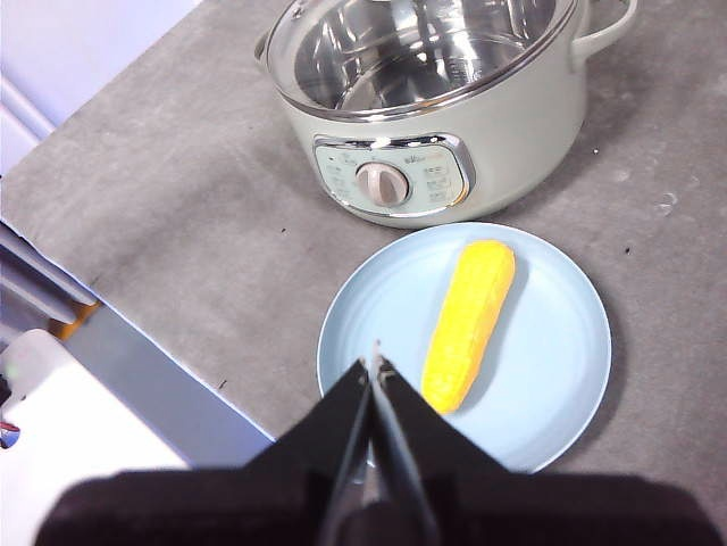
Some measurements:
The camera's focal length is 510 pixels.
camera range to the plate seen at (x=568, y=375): 0.333 m
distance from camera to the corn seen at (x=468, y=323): 0.341 m
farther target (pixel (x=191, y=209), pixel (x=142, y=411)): pixel (x=191, y=209)
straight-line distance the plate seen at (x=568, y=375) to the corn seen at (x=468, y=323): 0.071 m
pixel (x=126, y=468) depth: 0.402 m
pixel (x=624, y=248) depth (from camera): 0.378 m
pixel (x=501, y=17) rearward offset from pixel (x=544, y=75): 0.121 m
